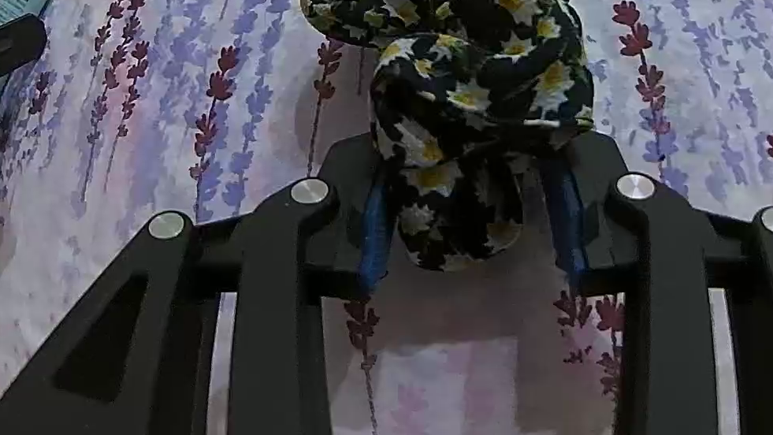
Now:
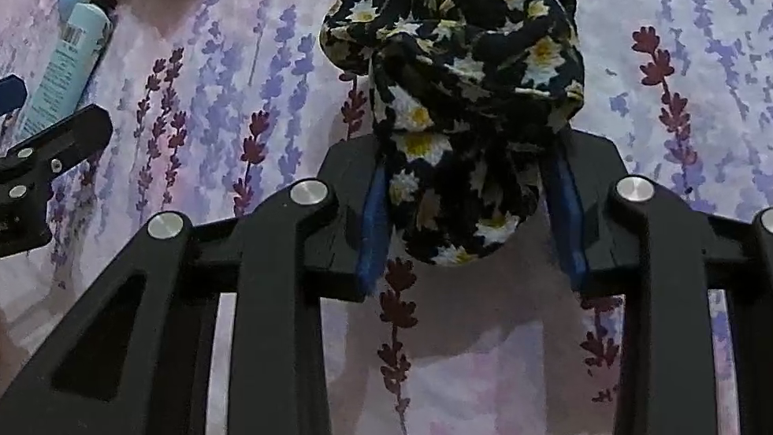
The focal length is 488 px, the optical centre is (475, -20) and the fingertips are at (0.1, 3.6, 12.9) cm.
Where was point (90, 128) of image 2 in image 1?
[26, 33]
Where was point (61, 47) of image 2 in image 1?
out of view
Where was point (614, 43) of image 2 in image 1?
[595, 14]
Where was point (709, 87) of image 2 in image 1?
[685, 63]
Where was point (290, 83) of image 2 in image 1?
[264, 20]
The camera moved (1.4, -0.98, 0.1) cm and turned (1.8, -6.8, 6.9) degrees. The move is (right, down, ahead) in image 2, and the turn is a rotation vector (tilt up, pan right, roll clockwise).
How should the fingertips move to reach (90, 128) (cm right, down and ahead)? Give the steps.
In image 1: (26, 33)
Lens distortion: too large to triangulate
Depth by eye ≈ 14.1 cm
Right of the camera ≈ -15.2 cm
Down from the camera ≈ 5.8 cm
Offset = (right, down, depth) − fingertips = (-15.2, 5.8, 14.1) − (0.1, 3.6, 12.9) = (-15.3, 2.2, 1.2) cm
Between the fingers? no
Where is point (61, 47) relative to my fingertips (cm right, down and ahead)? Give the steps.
In image 1: out of view, so can't triangulate
Depth by eye ≈ 16.6 cm
Right of the camera ≈ -19.5 cm
Down from the camera ≈ 3.1 cm
Offset = (right, down, depth) − fingertips = (-19.5, 3.1, 16.6) − (0.1, 3.6, 12.9) = (-19.6, -0.5, 3.7) cm
Between the fingers? no
